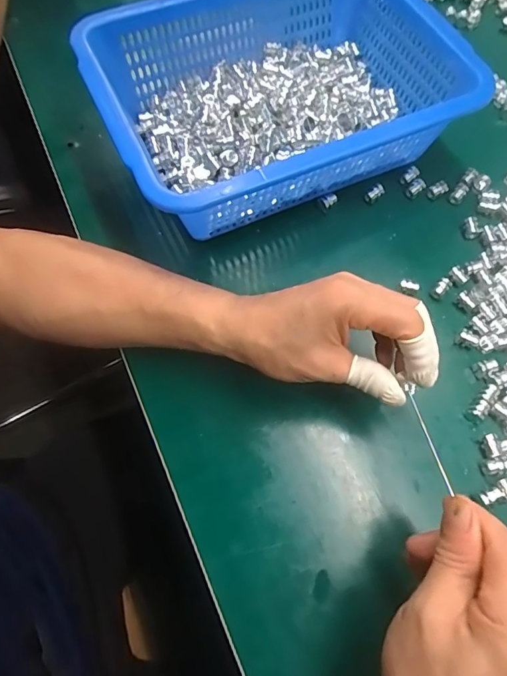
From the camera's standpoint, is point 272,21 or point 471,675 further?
point 272,21

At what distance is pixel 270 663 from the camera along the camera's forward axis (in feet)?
0.960

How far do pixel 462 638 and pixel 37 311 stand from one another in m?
0.322

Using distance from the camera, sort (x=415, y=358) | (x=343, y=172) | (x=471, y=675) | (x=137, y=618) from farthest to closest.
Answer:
(x=137, y=618) → (x=343, y=172) → (x=415, y=358) → (x=471, y=675)

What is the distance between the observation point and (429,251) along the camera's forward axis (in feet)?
1.383

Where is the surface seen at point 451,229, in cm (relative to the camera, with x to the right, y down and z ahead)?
(18.4, -10.1, 43.0)

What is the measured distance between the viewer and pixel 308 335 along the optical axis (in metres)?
0.292

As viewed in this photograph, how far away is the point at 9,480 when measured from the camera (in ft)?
1.739

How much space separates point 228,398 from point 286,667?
0.177 metres

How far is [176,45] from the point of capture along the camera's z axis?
441mm

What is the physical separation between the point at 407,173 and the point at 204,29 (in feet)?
0.773

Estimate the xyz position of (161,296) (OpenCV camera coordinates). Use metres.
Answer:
(-0.063, -0.029, 0.327)

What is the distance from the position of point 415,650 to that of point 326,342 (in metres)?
0.165

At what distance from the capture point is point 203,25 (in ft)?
1.431

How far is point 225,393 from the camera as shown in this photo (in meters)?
0.361

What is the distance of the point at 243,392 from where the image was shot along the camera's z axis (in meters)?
0.362

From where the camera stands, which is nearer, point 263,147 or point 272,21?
point 263,147

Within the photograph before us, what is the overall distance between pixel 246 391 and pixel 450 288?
0.640 ft

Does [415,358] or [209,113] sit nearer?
[415,358]

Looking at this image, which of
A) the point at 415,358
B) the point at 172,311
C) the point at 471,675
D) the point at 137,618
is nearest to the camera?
the point at 471,675

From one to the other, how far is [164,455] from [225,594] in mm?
101

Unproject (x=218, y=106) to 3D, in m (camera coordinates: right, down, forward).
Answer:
(-0.032, -0.212, 0.427)

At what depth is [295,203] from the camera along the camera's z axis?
0.419 m
